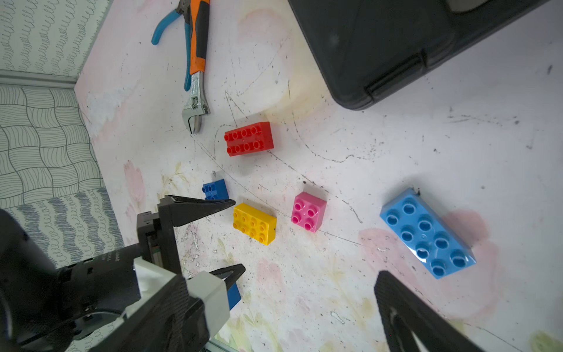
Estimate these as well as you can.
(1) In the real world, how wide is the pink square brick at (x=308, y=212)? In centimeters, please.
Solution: The pink square brick at (x=308, y=212) is roughly 3.5 centimeters across.
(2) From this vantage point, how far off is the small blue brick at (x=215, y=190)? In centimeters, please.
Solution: The range from the camera to the small blue brick at (x=215, y=190) is 30.5 centimeters.
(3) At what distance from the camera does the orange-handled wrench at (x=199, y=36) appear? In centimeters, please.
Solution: The orange-handled wrench at (x=199, y=36) appears at a camera distance of 26.6 centimeters.
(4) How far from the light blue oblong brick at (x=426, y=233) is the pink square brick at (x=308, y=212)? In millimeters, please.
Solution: The actual distance between the pink square brick at (x=308, y=212) and the light blue oblong brick at (x=426, y=233) is close to 104 millimeters.
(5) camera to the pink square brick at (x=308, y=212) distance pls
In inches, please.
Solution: The camera is separated from the pink square brick at (x=308, y=212) by 8.5 inches.
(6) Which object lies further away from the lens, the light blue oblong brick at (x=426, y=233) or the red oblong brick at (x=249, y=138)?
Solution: Between the light blue oblong brick at (x=426, y=233) and the red oblong brick at (x=249, y=138), the more distant from the lens is the red oblong brick.
